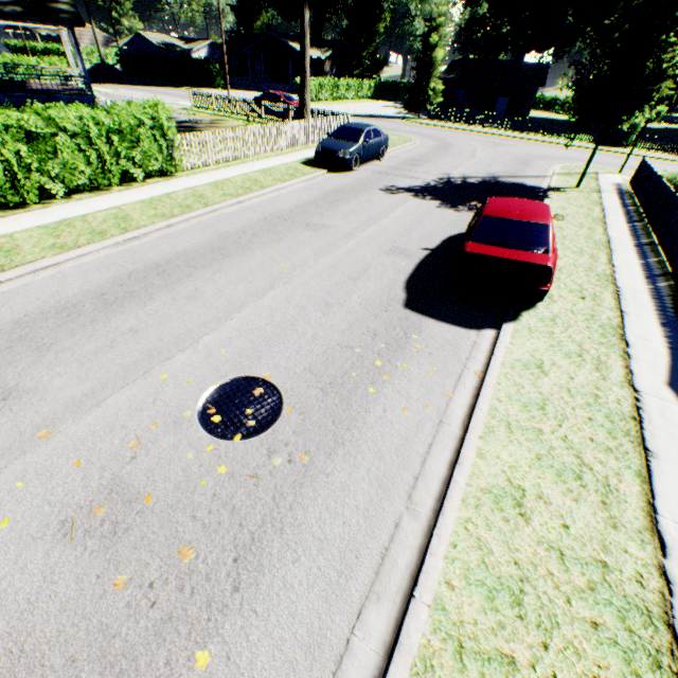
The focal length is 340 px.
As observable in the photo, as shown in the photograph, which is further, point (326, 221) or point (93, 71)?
point (93, 71)

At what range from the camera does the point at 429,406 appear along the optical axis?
195 inches

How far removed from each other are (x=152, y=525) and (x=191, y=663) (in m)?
1.24

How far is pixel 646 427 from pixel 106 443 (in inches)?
284

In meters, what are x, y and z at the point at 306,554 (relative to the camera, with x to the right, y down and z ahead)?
(-0.32, 2.13, 3.35)

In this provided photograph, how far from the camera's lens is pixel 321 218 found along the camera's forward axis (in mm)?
10609

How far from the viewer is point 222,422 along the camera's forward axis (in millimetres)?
4469

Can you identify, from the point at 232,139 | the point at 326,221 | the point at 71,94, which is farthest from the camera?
the point at 71,94

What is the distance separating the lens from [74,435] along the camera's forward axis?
4160mm

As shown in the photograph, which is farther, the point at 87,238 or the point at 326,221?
the point at 326,221

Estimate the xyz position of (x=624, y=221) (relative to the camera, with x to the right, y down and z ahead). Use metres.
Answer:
(10.38, -4.26, 12.33)

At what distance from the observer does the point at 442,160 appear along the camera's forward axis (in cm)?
1925

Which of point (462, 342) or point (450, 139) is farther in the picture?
point (450, 139)

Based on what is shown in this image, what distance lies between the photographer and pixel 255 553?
3322mm

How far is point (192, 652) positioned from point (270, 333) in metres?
4.19

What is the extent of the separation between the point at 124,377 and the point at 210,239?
5.01 metres

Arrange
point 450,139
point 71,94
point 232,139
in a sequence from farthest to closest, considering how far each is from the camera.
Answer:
point 450,139, point 71,94, point 232,139

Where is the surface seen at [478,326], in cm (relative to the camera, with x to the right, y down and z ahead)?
(273, -24, 664)

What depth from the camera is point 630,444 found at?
454 centimetres

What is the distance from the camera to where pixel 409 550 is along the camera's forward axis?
3.45 m

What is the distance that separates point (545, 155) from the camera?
23.2 meters

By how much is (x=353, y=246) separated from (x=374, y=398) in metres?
5.36

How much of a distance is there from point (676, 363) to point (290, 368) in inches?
266
